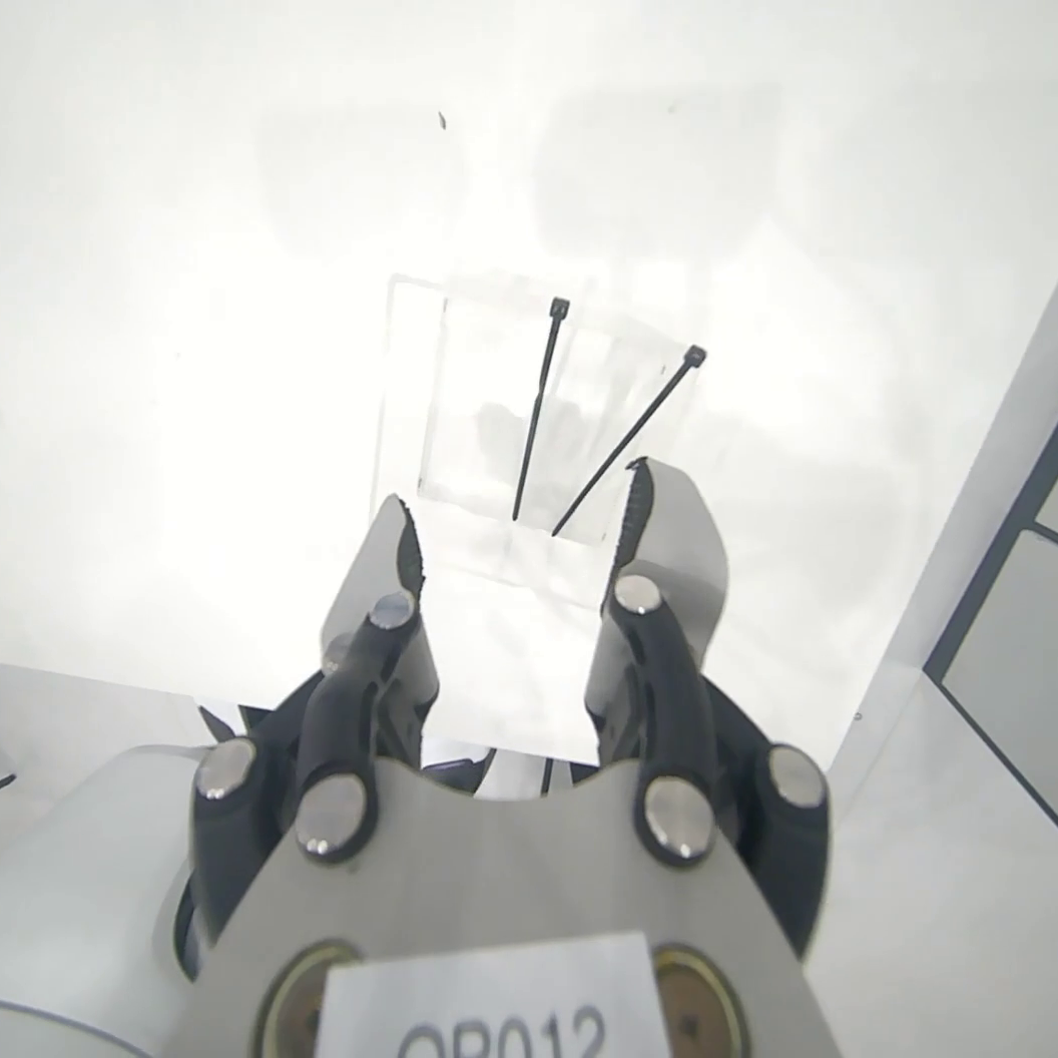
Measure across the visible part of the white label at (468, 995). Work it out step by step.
True size ≈ 3.2 cm
Edges: (325, 995), (656, 995)
Size in the image = 656 − 325 = 331 px
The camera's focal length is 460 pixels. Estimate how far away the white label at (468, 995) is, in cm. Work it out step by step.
Distance = focal length × true size / size in the image = 460 × 3.2 / 331 = 4.4 cm
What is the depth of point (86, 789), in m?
0.43
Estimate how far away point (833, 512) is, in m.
0.18
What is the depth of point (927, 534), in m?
0.18
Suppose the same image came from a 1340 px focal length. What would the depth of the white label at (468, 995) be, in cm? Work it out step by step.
Distance = focal length × true size / size in the image = 1340 × 3.2 / 331 = 13.0 cm
